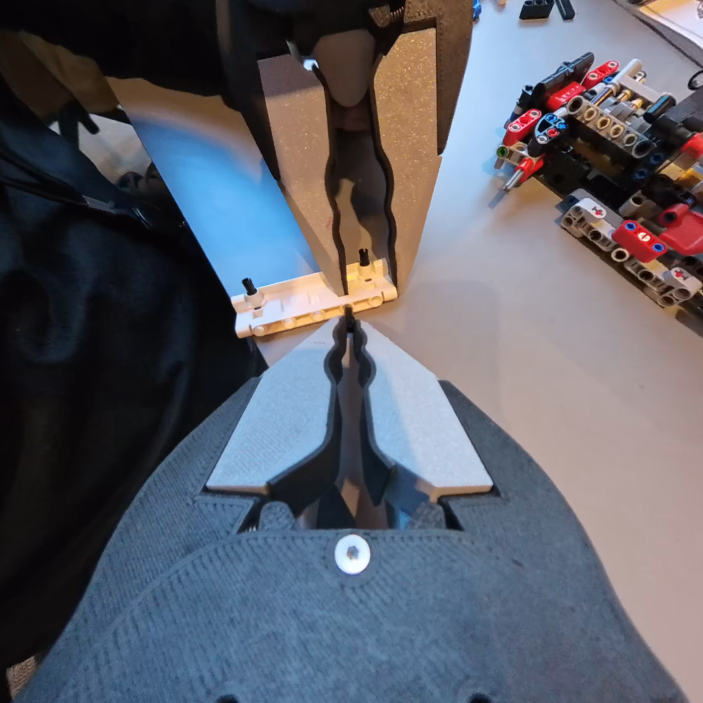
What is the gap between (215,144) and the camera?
8.41 inches

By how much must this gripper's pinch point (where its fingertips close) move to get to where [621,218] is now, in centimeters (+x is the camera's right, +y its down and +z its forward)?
(14.8, -5.9, 0.9)

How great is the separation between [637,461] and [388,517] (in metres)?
0.12

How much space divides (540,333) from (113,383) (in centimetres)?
22.7

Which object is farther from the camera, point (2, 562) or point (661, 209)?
point (661, 209)

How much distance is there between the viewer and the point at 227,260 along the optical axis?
0.18 meters

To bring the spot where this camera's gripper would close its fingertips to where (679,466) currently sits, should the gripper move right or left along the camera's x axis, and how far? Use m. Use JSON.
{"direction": "right", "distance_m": 0.149}

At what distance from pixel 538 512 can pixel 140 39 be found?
34.3 cm

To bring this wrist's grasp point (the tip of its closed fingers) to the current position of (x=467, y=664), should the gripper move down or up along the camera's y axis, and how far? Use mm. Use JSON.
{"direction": "down", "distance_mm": 55}

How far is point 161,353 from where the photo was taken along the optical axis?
178 millimetres

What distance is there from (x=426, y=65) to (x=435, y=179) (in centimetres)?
3.9

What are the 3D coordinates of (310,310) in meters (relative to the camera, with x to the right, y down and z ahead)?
(-0.022, -0.022, 0.158)

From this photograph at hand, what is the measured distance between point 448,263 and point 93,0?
11.09 inches

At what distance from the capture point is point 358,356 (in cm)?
12.4

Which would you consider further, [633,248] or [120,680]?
[633,248]

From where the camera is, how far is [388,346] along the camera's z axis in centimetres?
11.3

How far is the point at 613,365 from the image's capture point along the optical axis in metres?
0.15

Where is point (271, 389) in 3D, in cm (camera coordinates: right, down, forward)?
(-2.5, 1.2, 9.1)

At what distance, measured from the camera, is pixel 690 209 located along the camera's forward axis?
0.15 meters

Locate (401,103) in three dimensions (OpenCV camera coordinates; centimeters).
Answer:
(2.0, -10.0, 11.9)

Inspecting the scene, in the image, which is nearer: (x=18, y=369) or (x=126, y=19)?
(x=18, y=369)

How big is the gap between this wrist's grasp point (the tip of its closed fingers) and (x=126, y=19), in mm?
258

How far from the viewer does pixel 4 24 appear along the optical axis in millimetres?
207

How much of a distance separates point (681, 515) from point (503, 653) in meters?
0.15

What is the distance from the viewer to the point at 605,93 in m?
0.16

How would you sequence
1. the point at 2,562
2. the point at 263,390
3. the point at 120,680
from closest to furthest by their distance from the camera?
the point at 120,680, the point at 263,390, the point at 2,562

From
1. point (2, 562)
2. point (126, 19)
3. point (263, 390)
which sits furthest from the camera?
point (126, 19)
